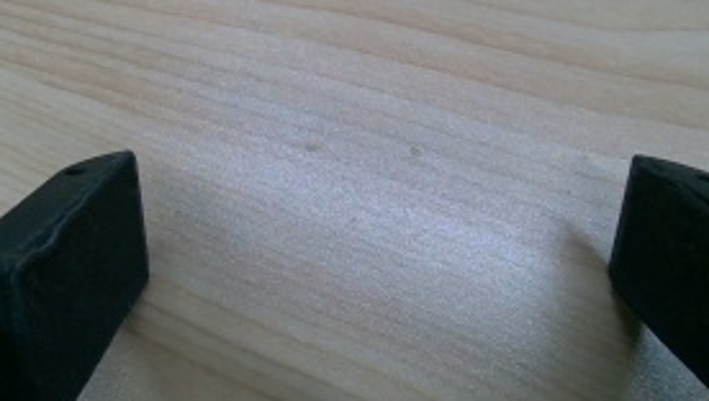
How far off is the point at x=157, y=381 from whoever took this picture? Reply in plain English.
Maybe 3.7 inches.
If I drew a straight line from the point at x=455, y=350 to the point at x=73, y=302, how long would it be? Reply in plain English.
They're about 2.4 inches apart.
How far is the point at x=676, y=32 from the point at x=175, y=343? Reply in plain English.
Close to 4.9 inches.
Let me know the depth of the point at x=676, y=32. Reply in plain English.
The depth is 5.0 inches.
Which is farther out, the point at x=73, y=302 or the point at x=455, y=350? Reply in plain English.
The more distant is the point at x=455, y=350.
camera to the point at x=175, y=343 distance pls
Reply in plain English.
The point at x=175, y=343 sits about 3.8 inches away.
